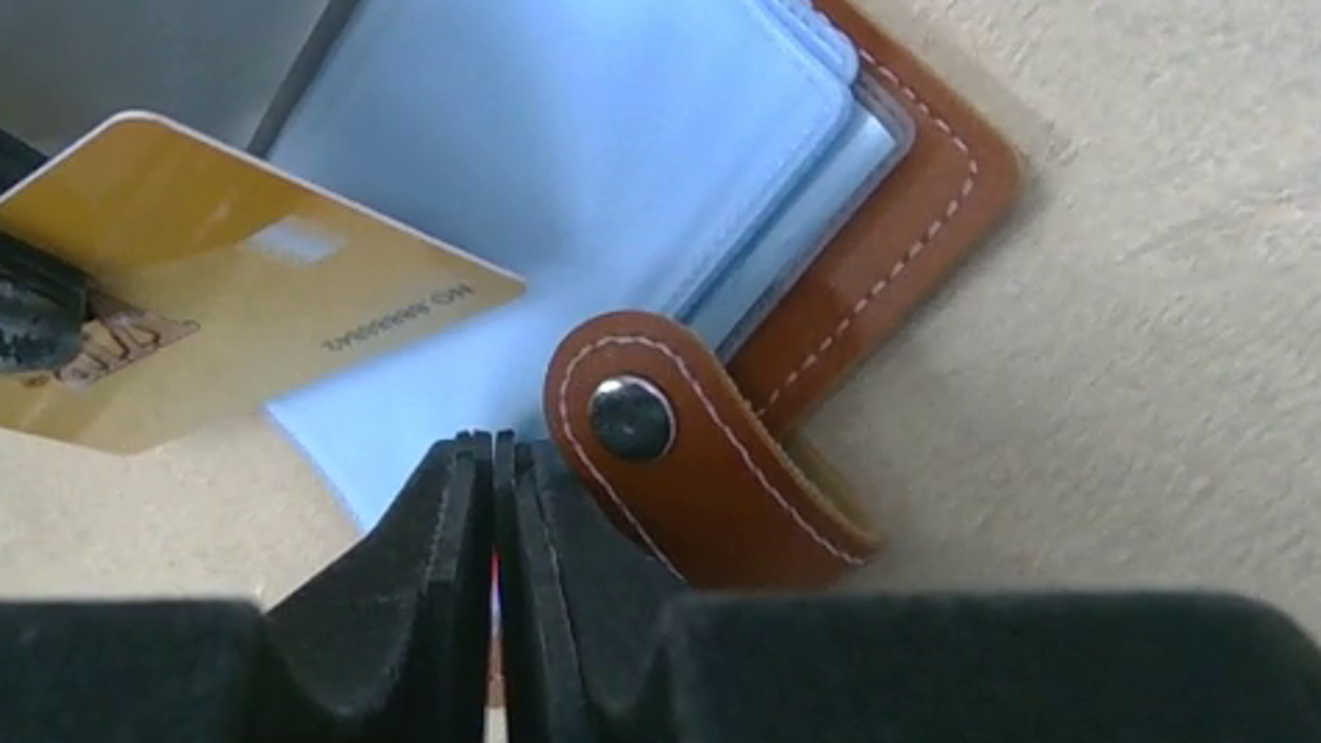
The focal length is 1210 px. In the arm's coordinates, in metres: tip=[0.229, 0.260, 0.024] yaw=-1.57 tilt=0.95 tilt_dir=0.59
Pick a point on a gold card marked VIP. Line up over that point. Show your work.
Gold card marked VIP: pixel (271, 288)
Spot straight below the gripper: (526, 399)
Error right in the picture ≈ -0.017 m
Error up in the picture ≈ 0.016 m
Picture right, in the arm's axes = (cos(yaw), sin(yaw)) = (cos(-1.57), sin(-1.57)) = (0.001, -1.000)
Picture up, in the arm's axes = (-sin(yaw), cos(yaw)) = (1.000, 0.001)
Move = error right × picture right + error up × picture up = -0.017 × (0.001, -1.000) + 0.016 × (1.000, 0.001) = (0.016, 0.017) m
Target = tip + move = (0.229, 0.260) + (0.016, 0.017) = (0.245, 0.277) m
Length of the move = √(0.016² + 0.017²) = 0.023 m
Lined up already (within 0.02 m)? 0.023 ≥ 0.02, so no
